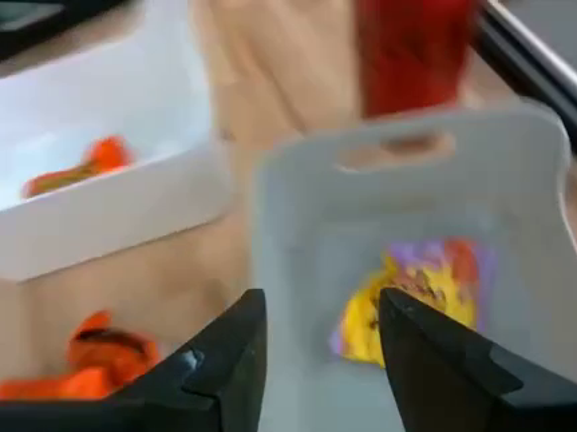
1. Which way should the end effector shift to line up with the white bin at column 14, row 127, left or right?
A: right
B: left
B
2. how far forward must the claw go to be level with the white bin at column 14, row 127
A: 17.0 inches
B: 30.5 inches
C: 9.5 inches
C
